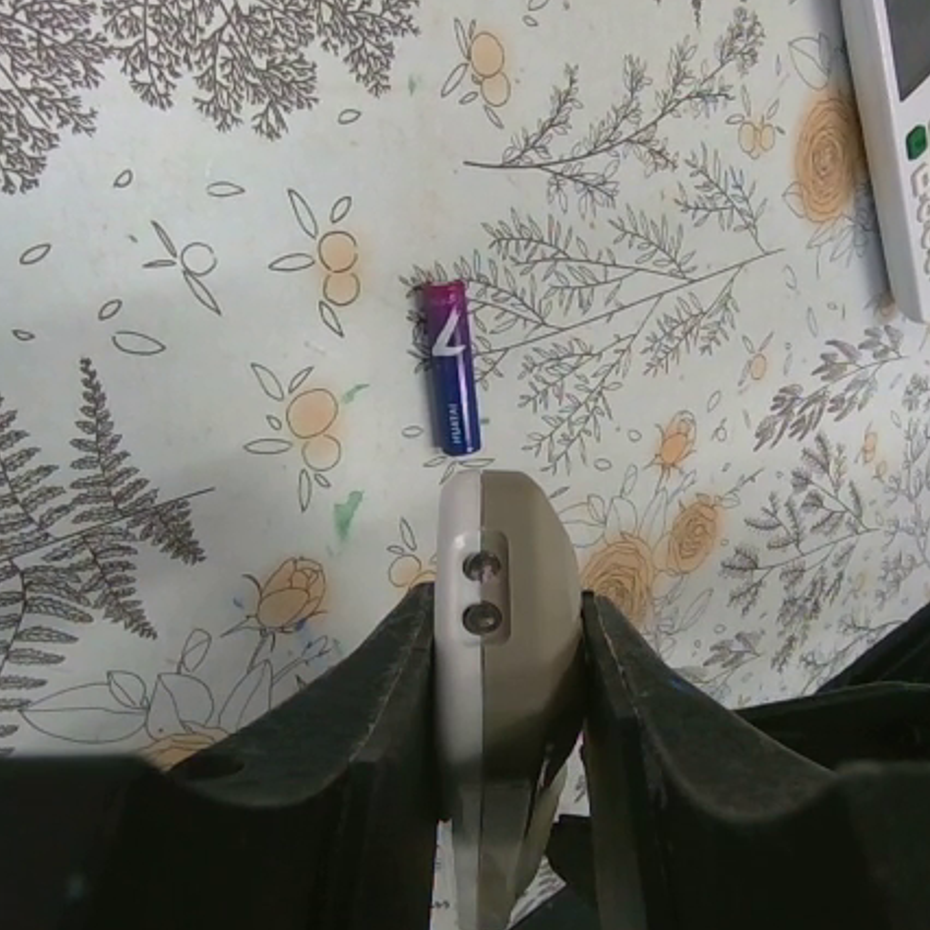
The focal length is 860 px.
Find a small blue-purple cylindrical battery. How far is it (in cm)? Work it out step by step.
Pixel: (446, 302)
Opposite edges: (442, 284), (461, 455)
Apparent span = √((461 − 442)² + (455 − 284)²) = 172 px
Actual span ≈ 4.2 cm
Distance from the camera = focal length × actual span ÷ apparent span = 860 × 4.2 ÷ 172 = 21.0 cm
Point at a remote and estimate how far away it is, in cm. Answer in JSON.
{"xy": [907, 79], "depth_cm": 28.3}
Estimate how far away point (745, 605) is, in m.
0.34
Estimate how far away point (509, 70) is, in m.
0.21
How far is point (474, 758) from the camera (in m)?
0.12
